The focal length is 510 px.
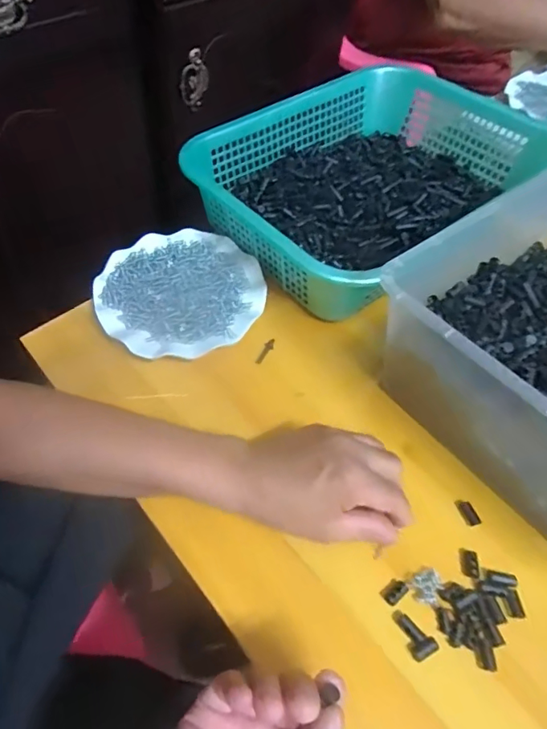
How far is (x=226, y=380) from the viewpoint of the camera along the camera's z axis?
504mm

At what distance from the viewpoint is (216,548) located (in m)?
0.412

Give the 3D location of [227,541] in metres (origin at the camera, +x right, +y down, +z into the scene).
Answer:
(-0.043, 0.141, 0.417)

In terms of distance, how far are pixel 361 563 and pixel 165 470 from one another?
171 mm

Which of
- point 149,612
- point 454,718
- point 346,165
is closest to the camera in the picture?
point 454,718

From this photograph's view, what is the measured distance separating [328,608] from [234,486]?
0.113m

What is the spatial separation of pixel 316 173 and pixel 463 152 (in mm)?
214

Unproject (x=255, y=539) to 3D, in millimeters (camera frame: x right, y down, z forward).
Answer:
(-20, 140, 421)

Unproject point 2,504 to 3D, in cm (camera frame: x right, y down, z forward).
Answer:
(-25.7, 13.0, 44.5)

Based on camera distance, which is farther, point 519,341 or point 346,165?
point 346,165

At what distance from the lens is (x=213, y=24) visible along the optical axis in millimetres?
697

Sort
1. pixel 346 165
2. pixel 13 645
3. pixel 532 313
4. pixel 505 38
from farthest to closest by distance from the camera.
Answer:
1. pixel 505 38
2. pixel 346 165
3. pixel 532 313
4. pixel 13 645

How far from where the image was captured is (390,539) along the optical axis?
0.415m

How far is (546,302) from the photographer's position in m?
0.522

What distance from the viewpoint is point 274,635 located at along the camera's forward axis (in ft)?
1.238

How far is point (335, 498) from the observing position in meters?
0.386

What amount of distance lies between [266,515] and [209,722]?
0.437ft

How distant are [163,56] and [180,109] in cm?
8.6

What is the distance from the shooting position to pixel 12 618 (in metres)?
0.434

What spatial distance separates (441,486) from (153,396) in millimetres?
267

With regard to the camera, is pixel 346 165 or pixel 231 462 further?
pixel 346 165

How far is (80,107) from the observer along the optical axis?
66.6 cm

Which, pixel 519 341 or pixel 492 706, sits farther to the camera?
pixel 519 341
